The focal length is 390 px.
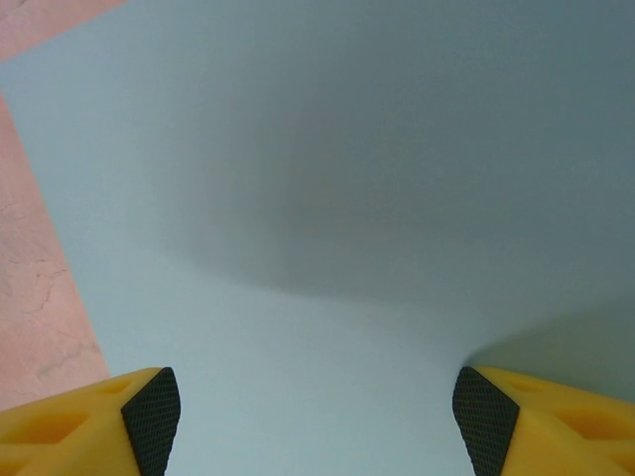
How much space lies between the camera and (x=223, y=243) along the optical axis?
0.370 ft

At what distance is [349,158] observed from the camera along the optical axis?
86 millimetres

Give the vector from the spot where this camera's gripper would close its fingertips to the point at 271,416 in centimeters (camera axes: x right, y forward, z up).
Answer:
(-1.6, 4.0, -2.5)

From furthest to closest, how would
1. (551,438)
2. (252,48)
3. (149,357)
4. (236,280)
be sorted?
(149,357)
(236,280)
(252,48)
(551,438)

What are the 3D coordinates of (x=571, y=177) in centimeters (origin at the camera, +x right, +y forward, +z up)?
(4.6, 6.8, 1.1)

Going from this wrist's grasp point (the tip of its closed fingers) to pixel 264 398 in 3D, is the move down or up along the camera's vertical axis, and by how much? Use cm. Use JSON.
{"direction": "down", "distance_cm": 1.9}

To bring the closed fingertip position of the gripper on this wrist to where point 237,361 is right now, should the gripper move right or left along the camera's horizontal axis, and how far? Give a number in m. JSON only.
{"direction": "left", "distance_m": 0.027}

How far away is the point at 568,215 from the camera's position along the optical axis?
0.231 feet

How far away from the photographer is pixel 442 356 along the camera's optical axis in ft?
0.302

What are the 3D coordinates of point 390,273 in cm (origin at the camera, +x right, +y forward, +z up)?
(1.8, 9.1, -0.8)

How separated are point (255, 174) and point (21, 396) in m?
0.241

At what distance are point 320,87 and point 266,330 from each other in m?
0.071

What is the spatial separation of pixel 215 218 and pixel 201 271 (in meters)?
0.020

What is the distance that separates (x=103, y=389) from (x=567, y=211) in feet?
0.312

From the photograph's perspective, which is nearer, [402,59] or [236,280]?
[402,59]

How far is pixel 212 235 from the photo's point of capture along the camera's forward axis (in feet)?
0.374

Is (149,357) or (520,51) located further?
(149,357)

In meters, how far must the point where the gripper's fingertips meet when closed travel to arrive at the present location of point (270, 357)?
0.032

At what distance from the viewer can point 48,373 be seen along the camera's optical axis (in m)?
0.206

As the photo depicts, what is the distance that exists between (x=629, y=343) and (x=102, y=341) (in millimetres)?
179

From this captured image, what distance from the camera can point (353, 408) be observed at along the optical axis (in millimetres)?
113

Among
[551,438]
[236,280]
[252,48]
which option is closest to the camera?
[551,438]

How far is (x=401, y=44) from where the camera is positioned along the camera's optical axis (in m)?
0.073

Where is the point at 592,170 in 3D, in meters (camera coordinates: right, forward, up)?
(0.048, 0.066, 0.012)

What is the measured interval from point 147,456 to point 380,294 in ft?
0.198

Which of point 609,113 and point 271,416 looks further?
point 271,416

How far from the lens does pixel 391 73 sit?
7.6 cm
